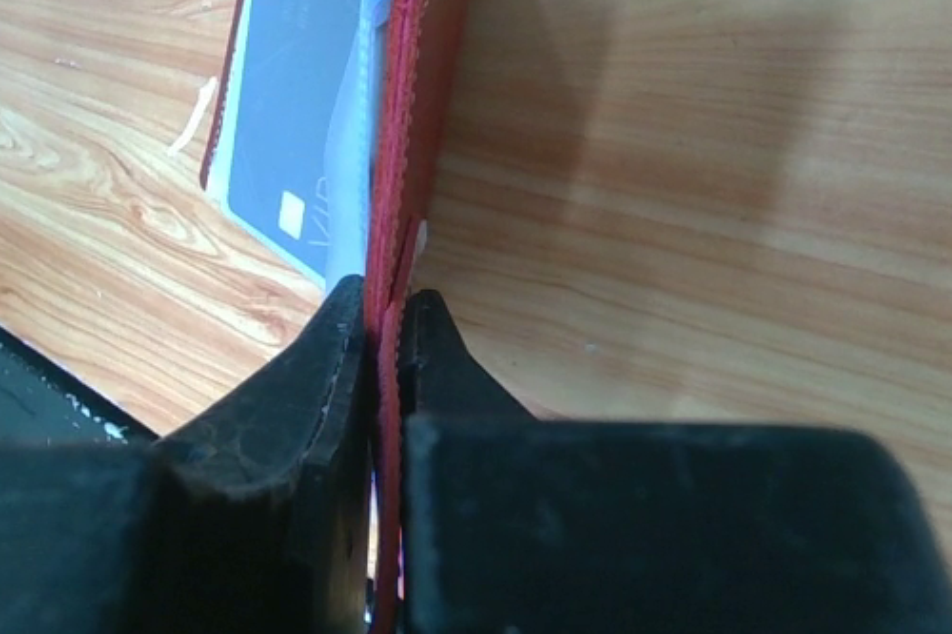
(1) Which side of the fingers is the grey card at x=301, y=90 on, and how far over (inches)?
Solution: left 1.0 in
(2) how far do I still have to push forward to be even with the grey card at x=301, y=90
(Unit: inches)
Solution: 2.7 in
